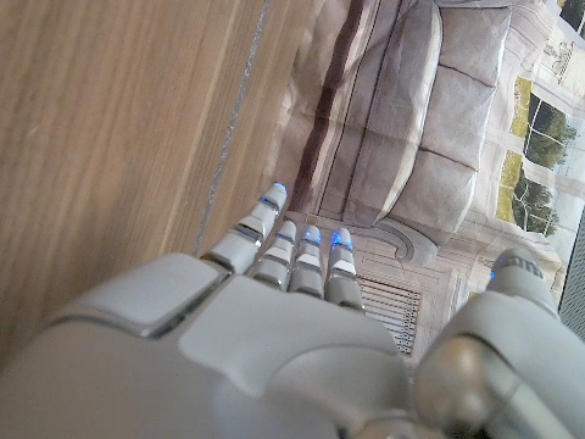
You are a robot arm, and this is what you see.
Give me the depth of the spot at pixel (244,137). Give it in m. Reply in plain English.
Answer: The spot at pixel (244,137) appears at a camera distance of 0.439 meters.
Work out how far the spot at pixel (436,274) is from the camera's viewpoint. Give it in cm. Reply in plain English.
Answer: The depth of the spot at pixel (436,274) is 61.4 centimeters.
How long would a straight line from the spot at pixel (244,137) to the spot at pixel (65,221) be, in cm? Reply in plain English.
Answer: As the crow flies, the spot at pixel (244,137) to the spot at pixel (65,221) is 29.7 centimeters.
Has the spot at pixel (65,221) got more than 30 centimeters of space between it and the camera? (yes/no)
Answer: No.
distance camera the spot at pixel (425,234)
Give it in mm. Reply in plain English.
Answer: Relative to the camera, the spot at pixel (425,234) sits at a depth of 585 millimeters.
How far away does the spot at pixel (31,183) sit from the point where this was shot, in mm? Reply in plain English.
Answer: Looking through the camera, the spot at pixel (31,183) is about 147 millimeters away.
